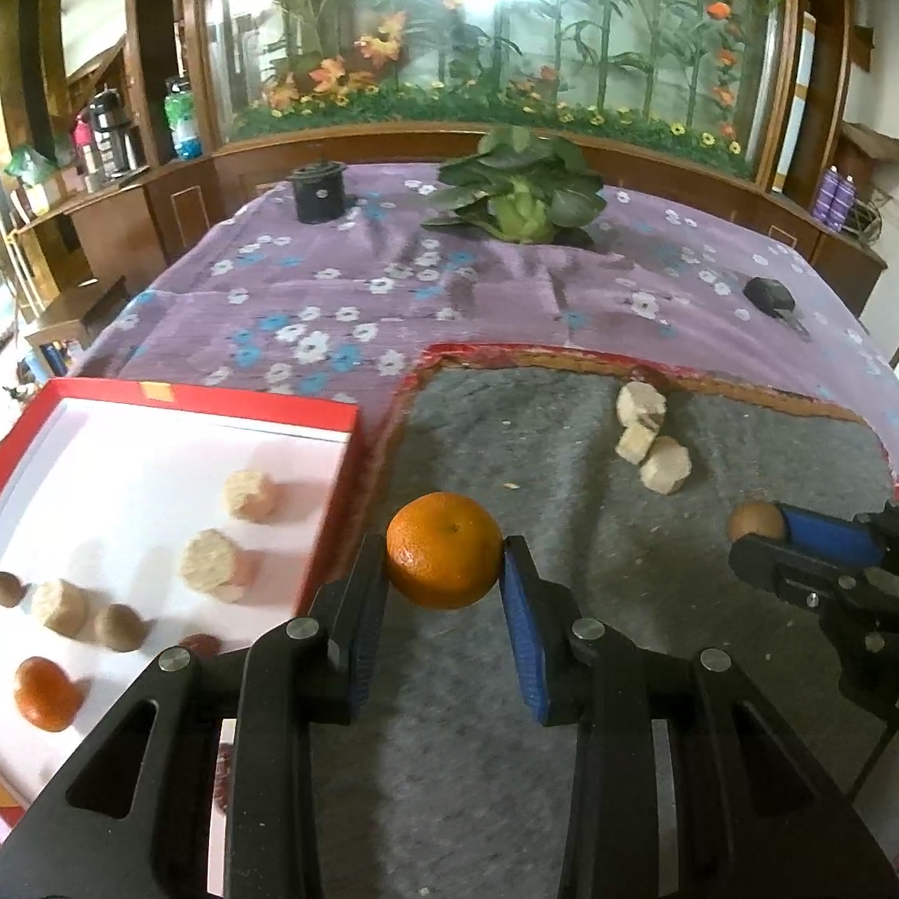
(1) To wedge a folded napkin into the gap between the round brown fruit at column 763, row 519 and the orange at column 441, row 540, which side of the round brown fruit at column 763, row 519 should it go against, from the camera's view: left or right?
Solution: left
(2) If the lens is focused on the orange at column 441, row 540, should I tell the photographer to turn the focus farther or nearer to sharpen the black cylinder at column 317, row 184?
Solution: farther
